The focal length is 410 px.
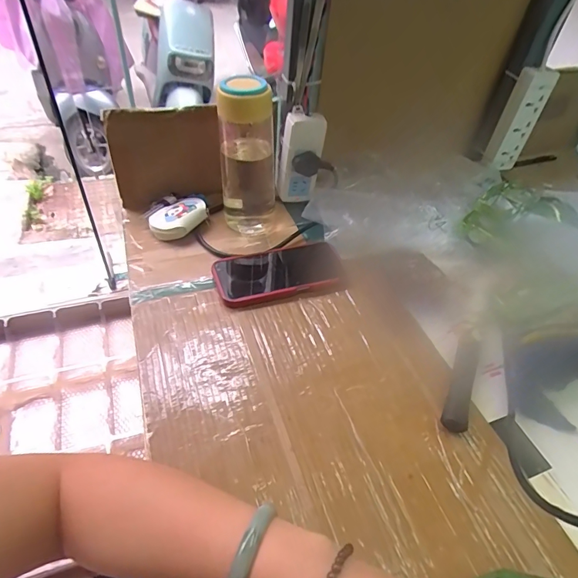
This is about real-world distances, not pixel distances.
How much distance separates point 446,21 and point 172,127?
416 millimetres

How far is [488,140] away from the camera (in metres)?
0.714

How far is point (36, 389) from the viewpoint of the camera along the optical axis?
710mm

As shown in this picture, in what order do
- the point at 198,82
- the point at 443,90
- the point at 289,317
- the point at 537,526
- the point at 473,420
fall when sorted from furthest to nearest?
the point at 198,82 → the point at 443,90 → the point at 289,317 → the point at 473,420 → the point at 537,526

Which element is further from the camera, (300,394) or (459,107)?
(459,107)

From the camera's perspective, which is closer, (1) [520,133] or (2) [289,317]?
(2) [289,317]

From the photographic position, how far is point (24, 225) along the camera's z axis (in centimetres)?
200.3

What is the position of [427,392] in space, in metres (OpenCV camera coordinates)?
(0.143, 0.107, 0.424)

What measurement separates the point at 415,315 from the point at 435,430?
0.160 metres

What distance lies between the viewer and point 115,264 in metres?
1.667

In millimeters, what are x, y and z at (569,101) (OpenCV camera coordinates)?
(525, -352, 770)

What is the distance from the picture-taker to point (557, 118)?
78.9 centimetres

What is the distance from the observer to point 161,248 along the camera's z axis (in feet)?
1.832

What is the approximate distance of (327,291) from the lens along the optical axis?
20.14 inches

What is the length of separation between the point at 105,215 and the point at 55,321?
137.5 cm

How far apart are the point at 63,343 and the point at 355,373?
23.62 inches

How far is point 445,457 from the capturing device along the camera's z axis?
378 mm

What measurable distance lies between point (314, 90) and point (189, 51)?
2.157 metres

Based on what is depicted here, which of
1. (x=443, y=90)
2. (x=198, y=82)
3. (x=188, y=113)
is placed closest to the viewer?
(x=188, y=113)

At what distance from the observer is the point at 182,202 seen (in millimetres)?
579

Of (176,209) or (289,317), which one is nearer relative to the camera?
(289,317)

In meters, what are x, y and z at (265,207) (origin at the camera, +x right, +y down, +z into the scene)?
(-0.034, -0.121, 0.610)

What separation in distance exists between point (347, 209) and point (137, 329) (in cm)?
33.3
